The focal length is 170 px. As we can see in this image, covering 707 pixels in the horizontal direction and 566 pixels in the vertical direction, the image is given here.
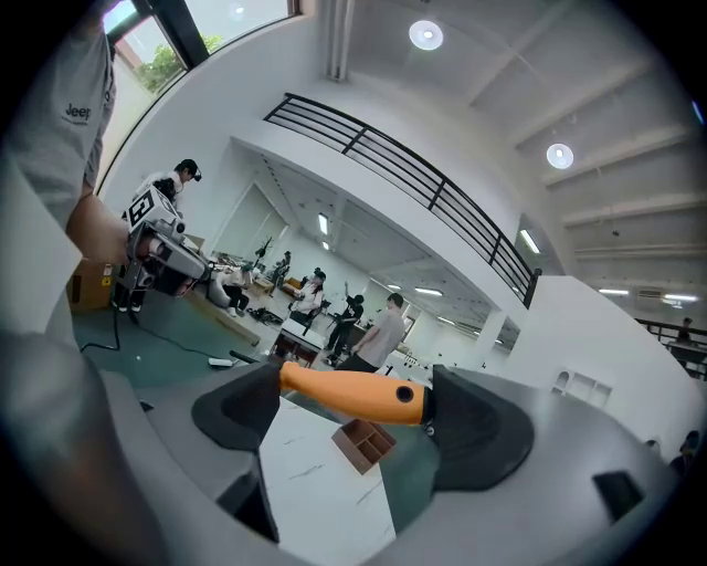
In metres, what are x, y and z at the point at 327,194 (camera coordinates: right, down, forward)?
(-0.511, -1.662, 2.831)

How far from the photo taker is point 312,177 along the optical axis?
2029mm

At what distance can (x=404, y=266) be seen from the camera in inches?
158.57

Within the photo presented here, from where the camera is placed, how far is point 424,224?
6.926 ft

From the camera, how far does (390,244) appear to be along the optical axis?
11.551 ft

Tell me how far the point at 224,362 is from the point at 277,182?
395.6 cm

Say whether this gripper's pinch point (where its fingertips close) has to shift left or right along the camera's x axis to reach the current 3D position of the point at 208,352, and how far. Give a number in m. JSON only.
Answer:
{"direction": "left", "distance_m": 1.510}

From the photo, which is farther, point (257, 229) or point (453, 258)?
point (257, 229)

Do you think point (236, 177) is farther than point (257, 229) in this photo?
No

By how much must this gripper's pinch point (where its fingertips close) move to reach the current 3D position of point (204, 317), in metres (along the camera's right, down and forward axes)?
(-2.072, 0.411, 1.718)

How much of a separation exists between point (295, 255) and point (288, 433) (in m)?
6.094

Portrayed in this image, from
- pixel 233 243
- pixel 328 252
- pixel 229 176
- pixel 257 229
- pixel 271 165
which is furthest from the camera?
pixel 328 252

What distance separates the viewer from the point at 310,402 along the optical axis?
0.914 meters

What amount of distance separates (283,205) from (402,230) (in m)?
4.235

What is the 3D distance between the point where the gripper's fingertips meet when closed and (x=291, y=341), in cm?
246.2

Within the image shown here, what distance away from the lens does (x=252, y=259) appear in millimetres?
5125

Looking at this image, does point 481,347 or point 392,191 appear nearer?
point 392,191

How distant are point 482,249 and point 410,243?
1.319m

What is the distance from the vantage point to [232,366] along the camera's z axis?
1369mm

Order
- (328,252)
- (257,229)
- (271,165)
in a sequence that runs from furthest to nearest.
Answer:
(328,252)
(257,229)
(271,165)

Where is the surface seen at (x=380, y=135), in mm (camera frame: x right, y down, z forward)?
(402, -2375, 2126)

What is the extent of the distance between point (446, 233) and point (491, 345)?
2.093 m

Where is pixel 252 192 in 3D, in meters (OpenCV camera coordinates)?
(-2.329, -2.071, 3.154)

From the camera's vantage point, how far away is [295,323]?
229.5 cm

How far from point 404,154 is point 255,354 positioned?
11.891 ft

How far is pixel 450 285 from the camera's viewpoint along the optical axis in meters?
3.681

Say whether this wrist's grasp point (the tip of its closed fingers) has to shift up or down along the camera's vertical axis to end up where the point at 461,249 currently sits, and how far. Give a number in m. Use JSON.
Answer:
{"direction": "up", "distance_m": 0.571}
